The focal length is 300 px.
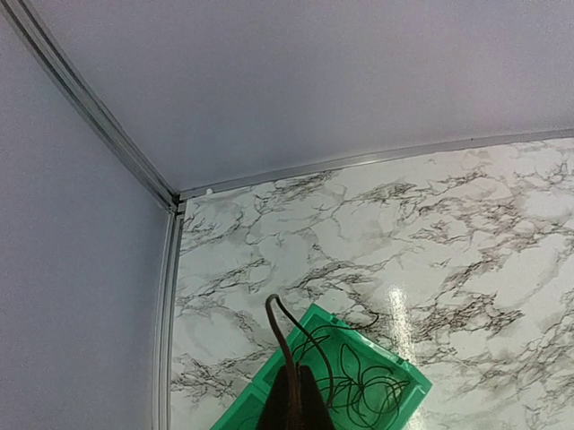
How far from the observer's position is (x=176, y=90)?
416mm

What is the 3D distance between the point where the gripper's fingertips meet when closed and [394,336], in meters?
0.334

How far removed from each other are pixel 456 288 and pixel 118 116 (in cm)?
60.3

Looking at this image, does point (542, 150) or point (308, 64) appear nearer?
point (308, 64)

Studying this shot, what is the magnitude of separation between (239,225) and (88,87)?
1.171 ft

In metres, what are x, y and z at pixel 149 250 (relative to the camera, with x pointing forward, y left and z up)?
(0.541, 0.277, -0.057)

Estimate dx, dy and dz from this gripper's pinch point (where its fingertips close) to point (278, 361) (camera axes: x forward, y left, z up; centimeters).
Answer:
(23.2, 1.7, -10.9)

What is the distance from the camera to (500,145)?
48.9 centimetres

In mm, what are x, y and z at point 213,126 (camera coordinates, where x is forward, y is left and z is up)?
(485, 135, 160)

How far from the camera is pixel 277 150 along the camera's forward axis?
543mm

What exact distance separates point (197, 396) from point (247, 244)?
263mm

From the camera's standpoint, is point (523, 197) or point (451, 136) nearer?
point (523, 197)

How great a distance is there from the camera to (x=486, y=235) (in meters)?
0.414

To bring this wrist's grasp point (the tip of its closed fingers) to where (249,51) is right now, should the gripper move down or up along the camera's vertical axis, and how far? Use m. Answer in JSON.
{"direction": "up", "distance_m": 0.288}

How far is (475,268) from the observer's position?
393 mm

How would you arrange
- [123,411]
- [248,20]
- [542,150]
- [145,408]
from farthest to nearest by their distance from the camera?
[542,150] > [145,408] > [123,411] > [248,20]

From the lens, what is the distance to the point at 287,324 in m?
0.422

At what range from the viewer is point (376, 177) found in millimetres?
515

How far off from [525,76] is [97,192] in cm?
76.2

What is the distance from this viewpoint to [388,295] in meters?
0.410

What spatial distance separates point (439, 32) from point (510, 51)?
0.468 ft

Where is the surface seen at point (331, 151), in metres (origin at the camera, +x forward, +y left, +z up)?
(0.551, -0.072, 0.129)

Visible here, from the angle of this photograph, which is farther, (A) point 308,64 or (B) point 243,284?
(B) point 243,284

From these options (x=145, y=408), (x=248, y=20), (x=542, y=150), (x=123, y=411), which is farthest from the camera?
(x=542, y=150)

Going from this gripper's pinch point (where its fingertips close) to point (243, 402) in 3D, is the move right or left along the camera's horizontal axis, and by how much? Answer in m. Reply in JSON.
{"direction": "left", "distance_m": 0.058}

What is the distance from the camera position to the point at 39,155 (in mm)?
312

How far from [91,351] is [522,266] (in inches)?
25.92
